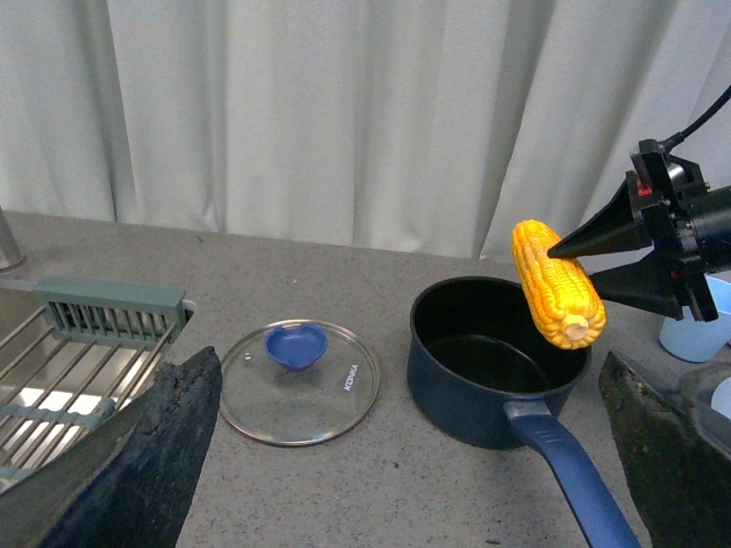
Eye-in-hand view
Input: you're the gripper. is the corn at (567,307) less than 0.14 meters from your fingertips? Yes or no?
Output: no
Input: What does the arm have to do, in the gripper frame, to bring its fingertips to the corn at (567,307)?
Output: right: 0.127 meters; down: 0.103 meters; forward: 0.179 meters
